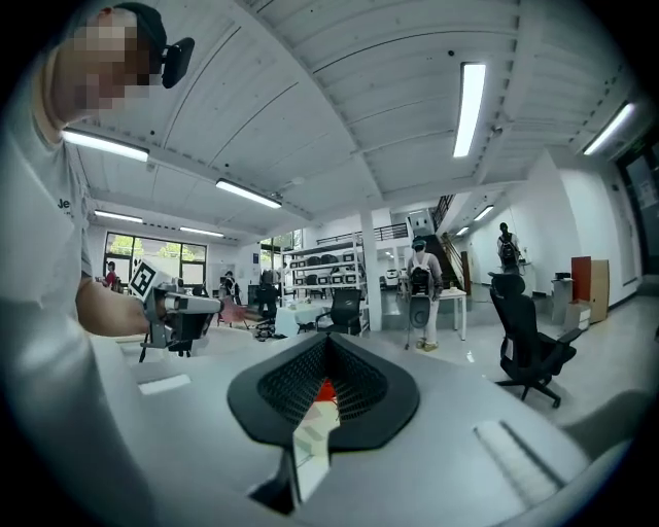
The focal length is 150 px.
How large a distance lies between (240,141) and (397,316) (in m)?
3.98

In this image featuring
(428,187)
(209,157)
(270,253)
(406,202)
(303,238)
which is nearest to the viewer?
(209,157)

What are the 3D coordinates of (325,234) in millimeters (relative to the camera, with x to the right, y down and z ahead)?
(-187, -934, 6106)

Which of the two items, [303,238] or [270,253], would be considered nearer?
[270,253]

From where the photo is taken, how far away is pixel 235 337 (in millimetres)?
751

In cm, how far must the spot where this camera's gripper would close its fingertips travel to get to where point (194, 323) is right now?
29.0

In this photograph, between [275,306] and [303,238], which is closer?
[275,306]

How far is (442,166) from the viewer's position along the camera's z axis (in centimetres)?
216.3

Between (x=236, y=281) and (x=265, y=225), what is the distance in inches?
91.58

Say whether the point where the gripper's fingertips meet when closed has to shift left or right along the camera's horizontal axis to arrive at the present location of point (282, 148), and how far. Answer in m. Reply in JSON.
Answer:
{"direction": "left", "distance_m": 0.646}

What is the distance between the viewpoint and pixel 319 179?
2.65 meters

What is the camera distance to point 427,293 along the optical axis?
190.7 centimetres

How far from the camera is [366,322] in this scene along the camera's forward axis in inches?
124.84

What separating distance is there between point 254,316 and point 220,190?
11.257 feet

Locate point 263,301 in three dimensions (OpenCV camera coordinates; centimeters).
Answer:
(-162.6, 104.7, 350.1)

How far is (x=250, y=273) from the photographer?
5415 millimetres

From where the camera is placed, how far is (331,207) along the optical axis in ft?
12.46

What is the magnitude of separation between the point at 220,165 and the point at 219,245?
154.13 inches

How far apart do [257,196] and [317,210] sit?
6.101 feet

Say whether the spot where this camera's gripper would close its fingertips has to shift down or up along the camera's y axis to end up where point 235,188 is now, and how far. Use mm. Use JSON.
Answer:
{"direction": "up", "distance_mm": 1083}

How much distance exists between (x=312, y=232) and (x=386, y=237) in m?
4.34

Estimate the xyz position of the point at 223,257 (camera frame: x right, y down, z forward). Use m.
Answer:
(-3.806, 0.007, 4.924)

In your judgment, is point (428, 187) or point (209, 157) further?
point (428, 187)

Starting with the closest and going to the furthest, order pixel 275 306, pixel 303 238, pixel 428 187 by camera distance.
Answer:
1. pixel 428 187
2. pixel 275 306
3. pixel 303 238

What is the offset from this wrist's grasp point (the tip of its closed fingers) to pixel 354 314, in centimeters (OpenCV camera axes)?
(33.7, 72.6, 193.8)

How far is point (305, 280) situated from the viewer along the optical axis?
364.2cm

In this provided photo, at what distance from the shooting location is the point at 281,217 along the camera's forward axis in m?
4.11
